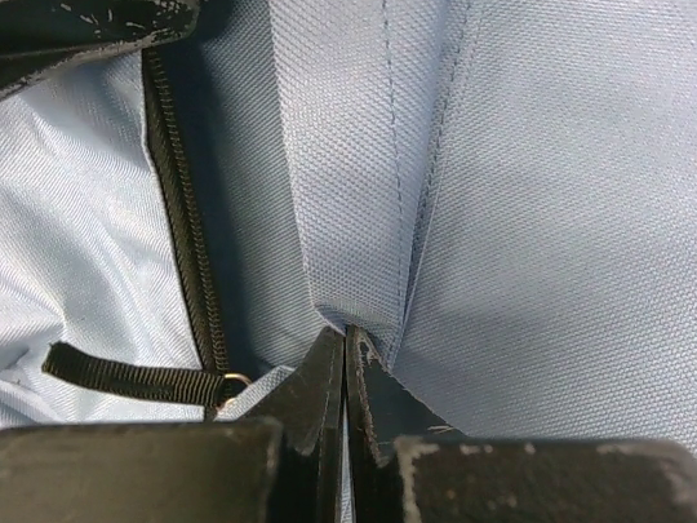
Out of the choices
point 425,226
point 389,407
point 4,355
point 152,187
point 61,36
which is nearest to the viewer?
point 389,407

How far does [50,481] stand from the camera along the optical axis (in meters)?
0.031

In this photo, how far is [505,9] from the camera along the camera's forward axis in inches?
5.13

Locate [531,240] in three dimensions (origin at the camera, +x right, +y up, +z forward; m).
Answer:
(0.048, 0.005, 0.134)

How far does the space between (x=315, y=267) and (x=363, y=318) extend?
2.0 centimetres

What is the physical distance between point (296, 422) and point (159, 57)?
0.128 meters

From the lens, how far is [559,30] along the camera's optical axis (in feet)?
0.419

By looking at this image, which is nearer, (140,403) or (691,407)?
(691,407)

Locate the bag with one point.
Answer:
(573,193)

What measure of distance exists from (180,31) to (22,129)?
7.7cm

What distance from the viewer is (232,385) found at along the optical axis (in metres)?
0.158

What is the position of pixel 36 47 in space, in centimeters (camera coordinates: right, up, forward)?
(-6.7, 4.6, 10.9)

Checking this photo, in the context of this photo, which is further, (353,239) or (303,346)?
(303,346)

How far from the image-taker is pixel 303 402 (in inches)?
3.48

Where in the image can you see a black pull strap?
(121, 376)

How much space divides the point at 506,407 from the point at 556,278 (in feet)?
0.126

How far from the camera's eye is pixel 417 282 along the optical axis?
0.143 metres

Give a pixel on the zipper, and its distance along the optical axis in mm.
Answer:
(181,205), 153 mm

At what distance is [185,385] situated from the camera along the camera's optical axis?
0.159m

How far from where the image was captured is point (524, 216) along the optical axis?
0.134 meters
